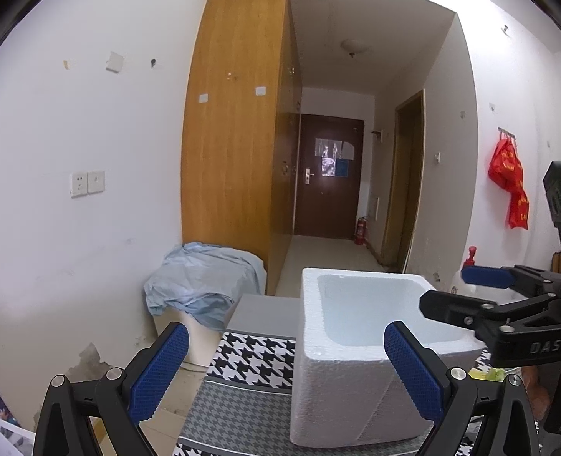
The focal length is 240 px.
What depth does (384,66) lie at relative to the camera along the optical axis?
7.258ft

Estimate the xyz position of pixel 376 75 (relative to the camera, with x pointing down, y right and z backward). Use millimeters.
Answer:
(-2120, 1266, -2532)

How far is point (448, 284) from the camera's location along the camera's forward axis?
4.297ft

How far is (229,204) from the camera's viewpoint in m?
1.413

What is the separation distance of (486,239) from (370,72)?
100.58 inches

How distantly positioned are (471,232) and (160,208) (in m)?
1.894

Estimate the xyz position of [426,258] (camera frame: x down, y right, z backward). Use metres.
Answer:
(0.230, 1.223, -1.701)

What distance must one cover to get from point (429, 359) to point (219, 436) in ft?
0.872

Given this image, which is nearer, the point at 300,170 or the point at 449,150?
the point at 449,150

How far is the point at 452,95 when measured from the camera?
48.03 inches

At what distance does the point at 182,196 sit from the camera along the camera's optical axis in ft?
4.704

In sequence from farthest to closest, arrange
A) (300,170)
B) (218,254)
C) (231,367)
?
(300,170)
(218,254)
(231,367)

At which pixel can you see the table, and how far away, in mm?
(253, 314), 468 mm

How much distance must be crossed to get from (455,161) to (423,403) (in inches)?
71.80

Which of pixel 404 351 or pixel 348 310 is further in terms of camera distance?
pixel 348 310

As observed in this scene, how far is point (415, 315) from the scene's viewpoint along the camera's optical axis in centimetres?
25.9

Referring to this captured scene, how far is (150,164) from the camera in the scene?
1.067 metres

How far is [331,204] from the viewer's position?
383.9 cm
